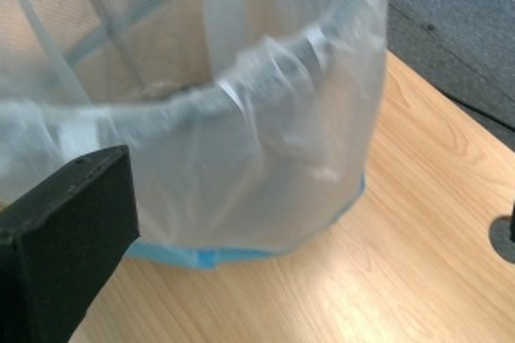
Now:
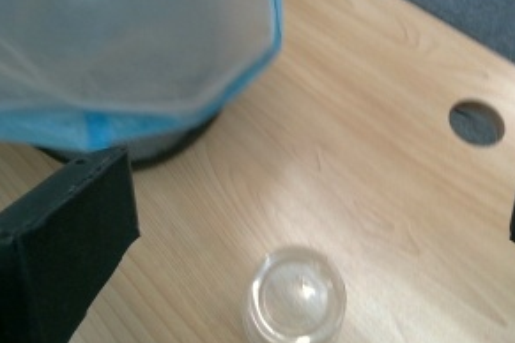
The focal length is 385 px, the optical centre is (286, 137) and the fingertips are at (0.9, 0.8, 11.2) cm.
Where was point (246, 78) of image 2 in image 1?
[332, 219]
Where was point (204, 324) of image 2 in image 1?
out of view
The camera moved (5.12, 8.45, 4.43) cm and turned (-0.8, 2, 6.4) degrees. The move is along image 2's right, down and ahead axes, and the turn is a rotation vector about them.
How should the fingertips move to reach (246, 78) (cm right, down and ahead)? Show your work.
Match in image 1: (332, 219)
Lens distortion: small
Corrected for the turn = (332, 219) rotated by (0.8, -2, -6.4) degrees = (327, 208)
Parallax in y = 208 - 78 = 130 px
Pixels from centre = 208 - 137 = 71 px
Depth = (focal length × move down - pixels from centre × move ahead) / parallax = (385 × 8.45 - 71 × 4.43) / 130 = (3253.25 - 314.53) / 130 = 2938.72 / 130 = 22.6 cm
Right of the camera = (x - centre x) × depth / focal length = (246 - 286) × 22.6 / 385 = -2.3 cm
Down from the camera = (y - centre y) × depth / focal length = (78 - 137) × 22.6 / 385 = -3.5 cm
From the fingertips = (right, down, depth) - fingertips = (-2.3, -3.5, 22.6) - (0.9, 0.8, 11.2) = (-3.2, -4.3, 11.4) cm
Would closing now pinch that exact spot? no
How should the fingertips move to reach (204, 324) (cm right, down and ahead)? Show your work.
Match in image 1: out of view, so can't triangulate
Depth ≈ 26.4 cm
Right of the camera ≈ -5.7 cm
Down from the camera ≈ 13.0 cm
From the fingertips = (right, down, depth) - fingertips = (-5.7, 13.0, 26.4) - (0.9, 0.8, 11.2) = (-6.6, 12.2, 15.2) cm
Would closing now pinch that exact spot? no
